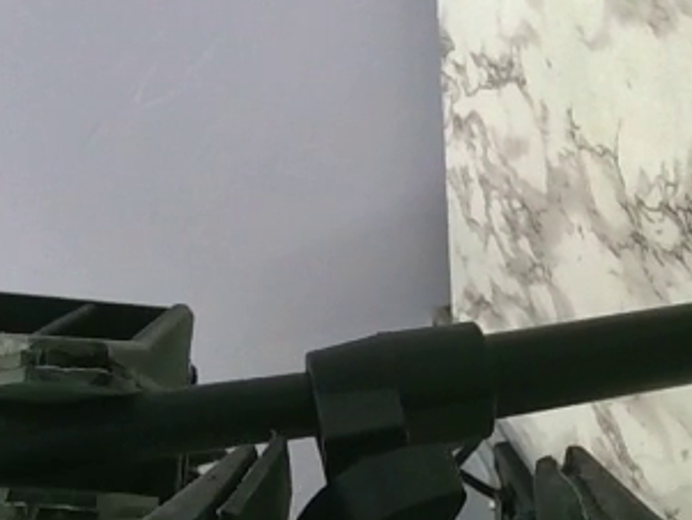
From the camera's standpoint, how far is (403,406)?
0.15 meters

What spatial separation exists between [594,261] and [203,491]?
316mm

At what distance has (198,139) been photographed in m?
0.69

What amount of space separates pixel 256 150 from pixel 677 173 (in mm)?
430

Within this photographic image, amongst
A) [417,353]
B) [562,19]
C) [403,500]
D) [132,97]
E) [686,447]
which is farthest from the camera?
[132,97]

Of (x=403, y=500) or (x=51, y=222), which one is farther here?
(x=51, y=222)

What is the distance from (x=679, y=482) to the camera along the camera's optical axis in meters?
0.34

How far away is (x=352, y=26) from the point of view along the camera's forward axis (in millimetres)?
683

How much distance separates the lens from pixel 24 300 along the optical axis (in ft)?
0.75

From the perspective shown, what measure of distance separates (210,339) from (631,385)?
60.7 cm

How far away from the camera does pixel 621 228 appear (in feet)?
1.22

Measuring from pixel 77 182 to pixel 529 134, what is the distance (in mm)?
364

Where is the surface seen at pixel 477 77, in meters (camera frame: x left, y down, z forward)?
(-0.081, -0.112, 0.562)

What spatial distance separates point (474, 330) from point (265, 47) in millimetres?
551

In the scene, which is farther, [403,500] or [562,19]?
[562,19]

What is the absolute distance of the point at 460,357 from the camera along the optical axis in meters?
0.15

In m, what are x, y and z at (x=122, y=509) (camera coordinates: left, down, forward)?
(0.040, 0.045, 0.163)

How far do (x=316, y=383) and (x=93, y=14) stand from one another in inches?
22.10

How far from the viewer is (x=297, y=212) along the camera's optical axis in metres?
0.72

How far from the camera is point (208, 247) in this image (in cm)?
72.1

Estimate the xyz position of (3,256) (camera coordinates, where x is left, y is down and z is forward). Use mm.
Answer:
(251, -1, 702)

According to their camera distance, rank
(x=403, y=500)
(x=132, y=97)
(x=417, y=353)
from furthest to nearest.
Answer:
(x=132, y=97), (x=417, y=353), (x=403, y=500)

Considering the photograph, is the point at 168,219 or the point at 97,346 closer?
the point at 97,346
